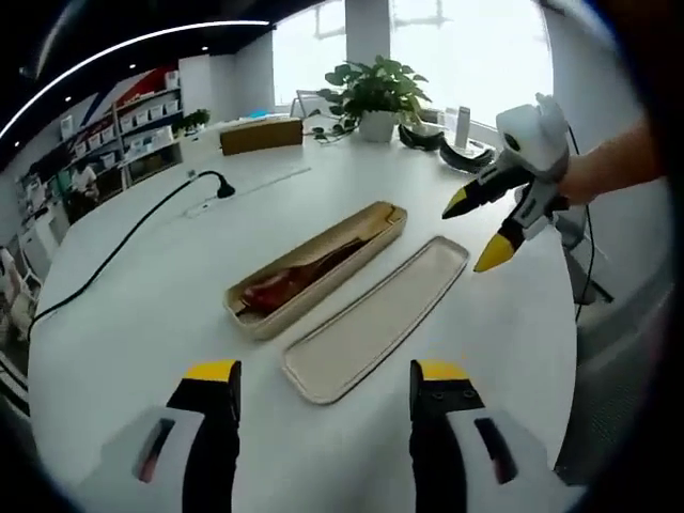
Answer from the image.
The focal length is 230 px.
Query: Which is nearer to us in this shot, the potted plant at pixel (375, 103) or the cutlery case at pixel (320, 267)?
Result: The cutlery case
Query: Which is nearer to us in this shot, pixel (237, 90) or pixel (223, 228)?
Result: Pixel (223, 228)
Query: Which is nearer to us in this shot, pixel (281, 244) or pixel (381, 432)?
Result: Pixel (381, 432)
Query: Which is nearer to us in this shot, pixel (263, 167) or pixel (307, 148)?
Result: Pixel (263, 167)
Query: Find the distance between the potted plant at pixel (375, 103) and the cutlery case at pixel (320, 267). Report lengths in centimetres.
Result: 76.1 centimetres
